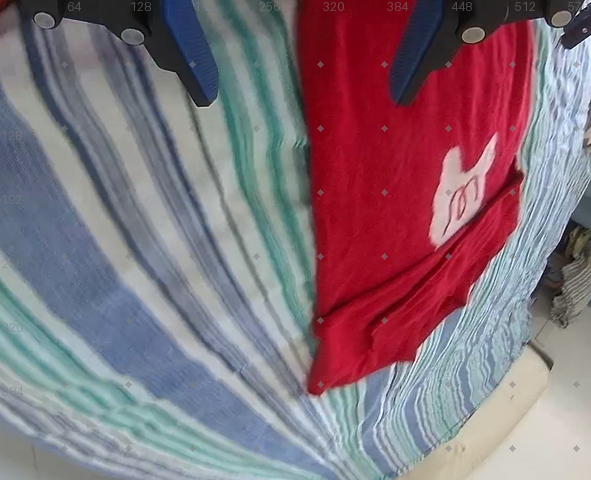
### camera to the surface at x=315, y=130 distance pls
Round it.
approximately 7 inches

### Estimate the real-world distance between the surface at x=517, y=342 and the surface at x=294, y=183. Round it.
approximately 79 inches

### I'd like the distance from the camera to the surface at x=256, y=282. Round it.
approximately 9 inches

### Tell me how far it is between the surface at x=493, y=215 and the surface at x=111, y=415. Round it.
approximately 20 inches

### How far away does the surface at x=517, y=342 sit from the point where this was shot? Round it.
approximately 61 inches

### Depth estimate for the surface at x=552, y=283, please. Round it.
approximately 76 inches

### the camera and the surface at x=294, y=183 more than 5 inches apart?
yes

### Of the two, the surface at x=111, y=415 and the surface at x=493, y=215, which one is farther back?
the surface at x=493, y=215

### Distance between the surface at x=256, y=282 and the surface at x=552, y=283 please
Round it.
approximately 105 inches

